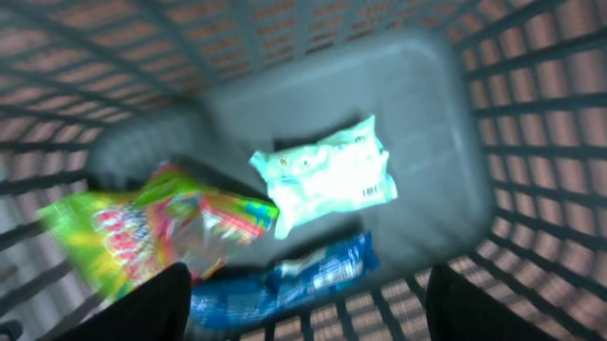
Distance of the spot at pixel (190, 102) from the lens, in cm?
28.1
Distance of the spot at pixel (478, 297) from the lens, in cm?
6.8
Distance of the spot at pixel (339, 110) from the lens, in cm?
29.8
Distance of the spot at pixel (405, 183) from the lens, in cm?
31.0
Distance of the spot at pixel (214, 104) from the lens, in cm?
28.8
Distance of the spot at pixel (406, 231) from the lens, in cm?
31.4
